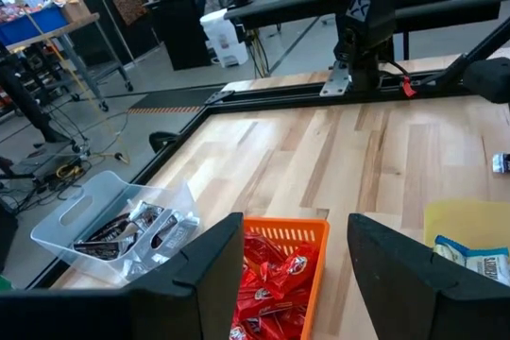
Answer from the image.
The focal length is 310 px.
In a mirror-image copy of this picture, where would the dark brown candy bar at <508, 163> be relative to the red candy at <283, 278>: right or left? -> left
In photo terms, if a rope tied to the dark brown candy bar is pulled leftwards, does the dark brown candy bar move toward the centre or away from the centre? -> toward the centre
